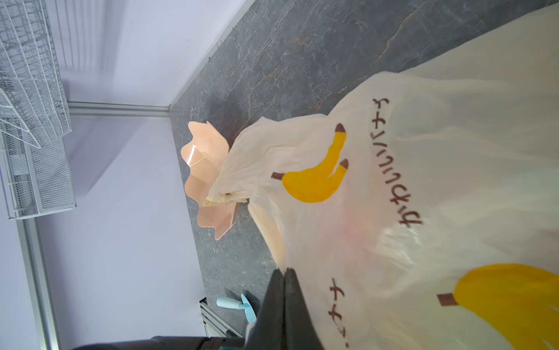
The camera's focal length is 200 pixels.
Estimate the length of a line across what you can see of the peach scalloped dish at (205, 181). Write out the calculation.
Actual size ≈ 24.4 cm
Edges: (199, 122), (218, 238)
Size in the image = √((218 - 199)² + (238 - 122)²) = 118 px
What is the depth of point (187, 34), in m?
0.445
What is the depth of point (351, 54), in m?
0.243
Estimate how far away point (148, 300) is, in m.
0.673
